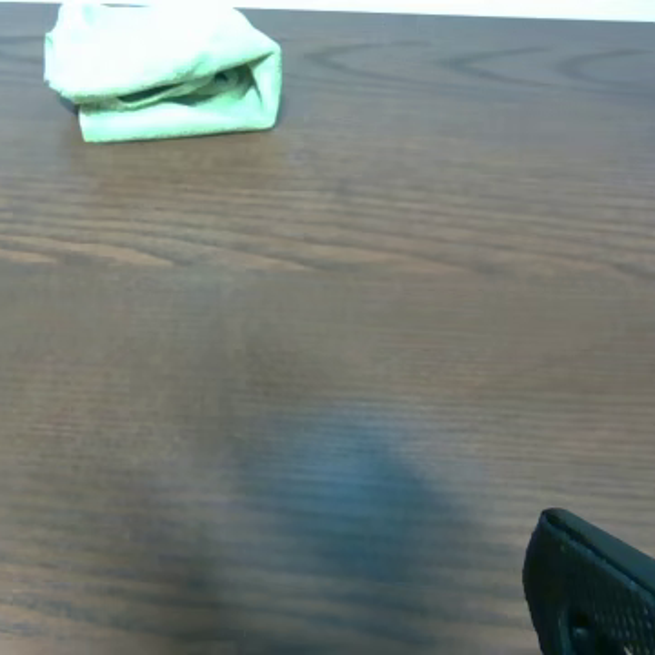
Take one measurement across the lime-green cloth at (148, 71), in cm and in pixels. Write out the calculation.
Actual size ≈ 14.5 cm
Edge pixels: (46, 71), (281, 71)
Size in pixels = 281 - 46 = 235 px
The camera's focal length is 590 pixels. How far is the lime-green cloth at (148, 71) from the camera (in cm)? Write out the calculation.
Depth = focal length * actual size / size in pixels = 590 * 14.5 / 235 = 36.4 cm
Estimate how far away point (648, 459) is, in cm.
24.4
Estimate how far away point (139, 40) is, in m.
0.364
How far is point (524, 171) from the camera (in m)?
0.379
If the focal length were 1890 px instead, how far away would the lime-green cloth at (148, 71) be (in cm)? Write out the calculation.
Depth = focal length * actual size / size in pixels = 1890 * 14.5 / 235 = 116.6 cm
